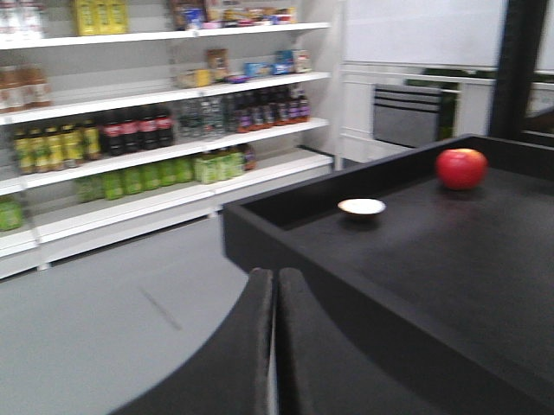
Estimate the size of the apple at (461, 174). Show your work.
Actual span ≈ 8.6 cm
Edges: (461, 148), (461, 189)
Span in the image = 189 - 148 = 41 px
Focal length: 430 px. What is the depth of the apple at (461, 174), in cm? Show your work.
Depth = focal length × actual span / span in the image = 430 × 8.6 / 41 = 90.2 cm
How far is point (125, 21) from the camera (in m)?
2.127
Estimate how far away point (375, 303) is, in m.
0.455
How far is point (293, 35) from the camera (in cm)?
295.7
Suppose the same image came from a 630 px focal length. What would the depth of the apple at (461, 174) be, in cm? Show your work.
Depth = focal length × actual span / span in the image = 630 × 8.6 / 41 = 132.1 cm
